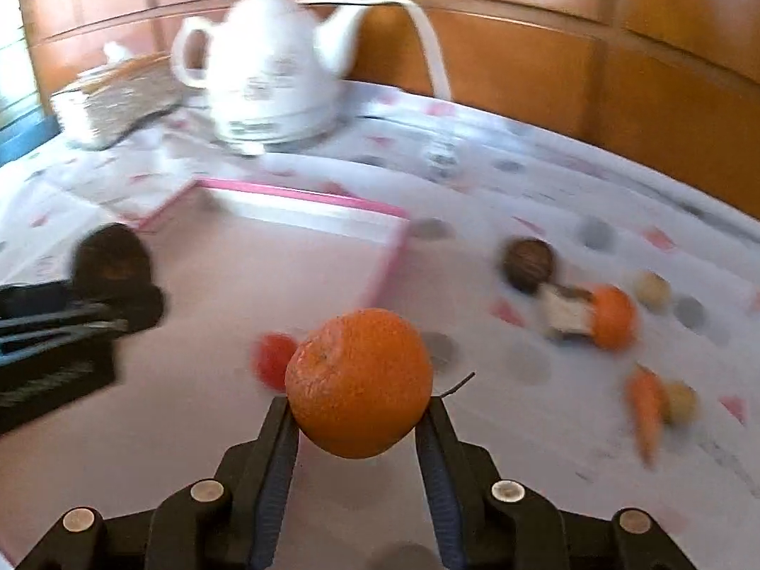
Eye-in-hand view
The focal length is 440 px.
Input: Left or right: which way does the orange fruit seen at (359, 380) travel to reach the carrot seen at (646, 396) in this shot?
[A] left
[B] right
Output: [B]
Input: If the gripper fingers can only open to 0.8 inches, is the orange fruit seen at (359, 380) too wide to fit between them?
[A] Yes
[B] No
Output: [A]
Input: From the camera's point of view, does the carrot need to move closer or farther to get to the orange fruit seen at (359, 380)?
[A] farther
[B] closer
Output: [B]
